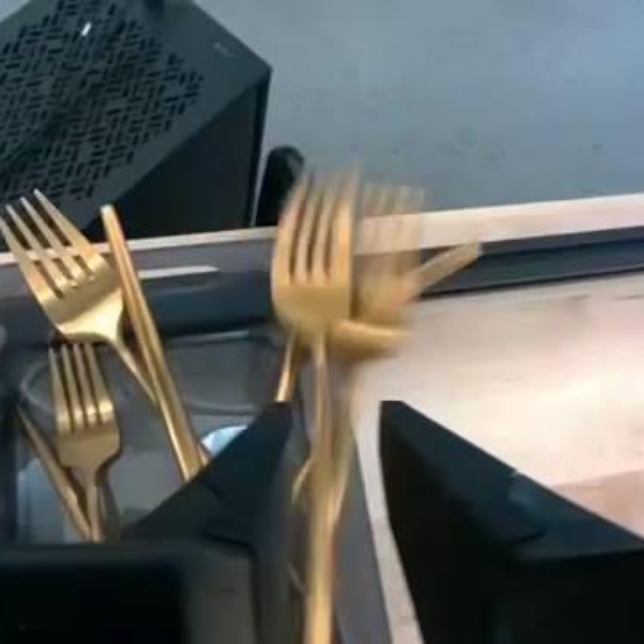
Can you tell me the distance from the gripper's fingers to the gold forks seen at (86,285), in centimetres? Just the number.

10.7

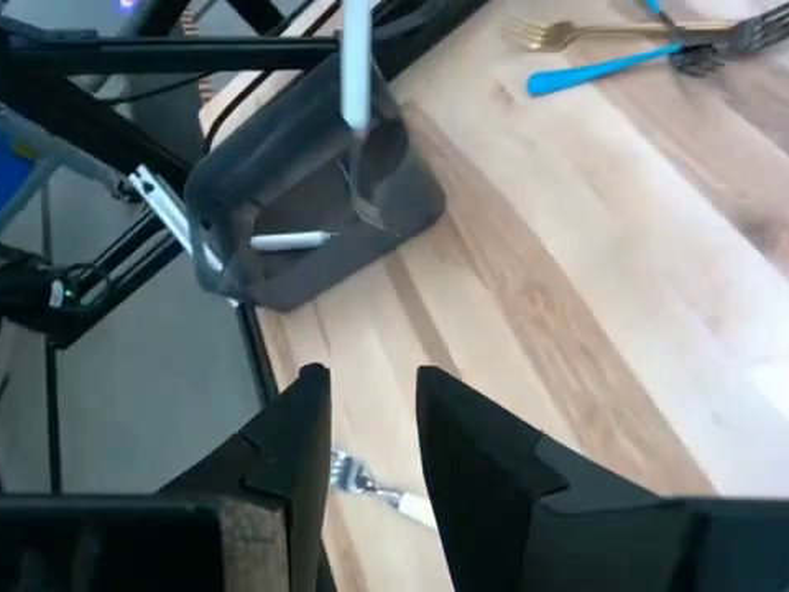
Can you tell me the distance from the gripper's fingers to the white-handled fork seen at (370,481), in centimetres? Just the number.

28.2

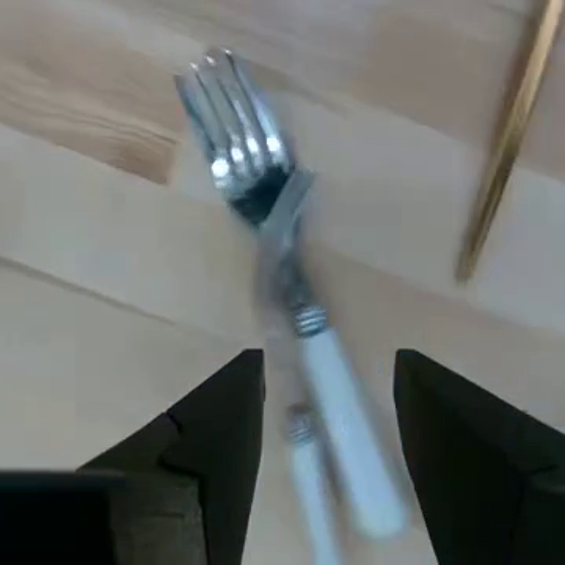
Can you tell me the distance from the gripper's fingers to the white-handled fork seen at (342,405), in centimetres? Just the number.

7.0

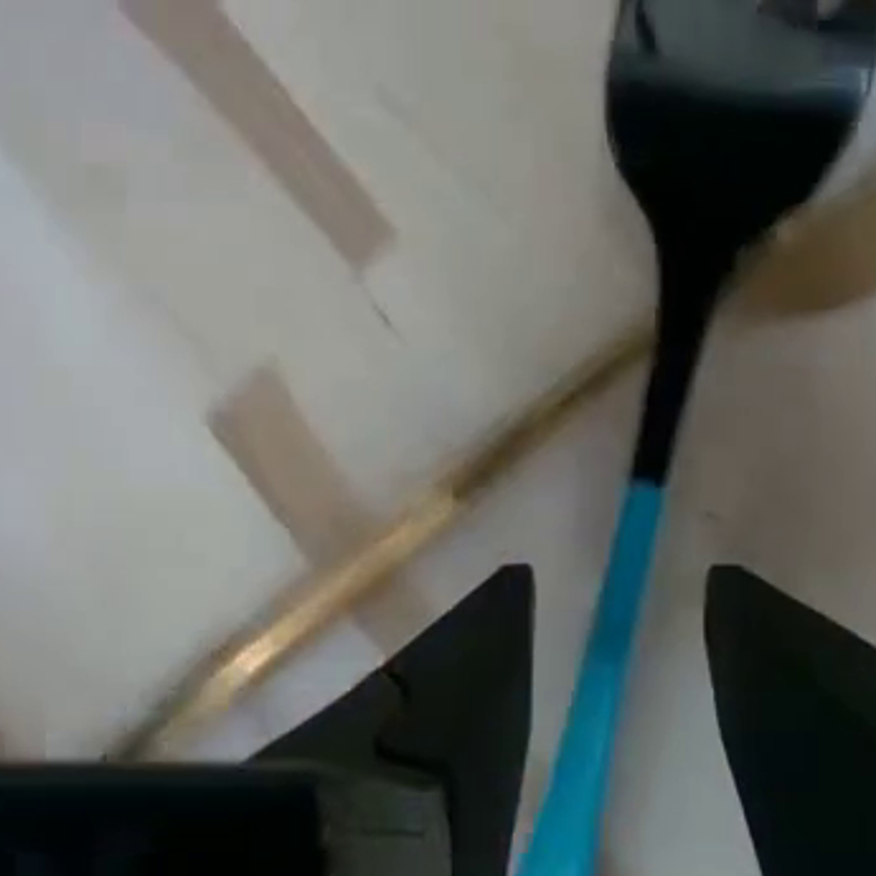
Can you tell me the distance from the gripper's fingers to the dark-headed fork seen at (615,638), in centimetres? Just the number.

0.5

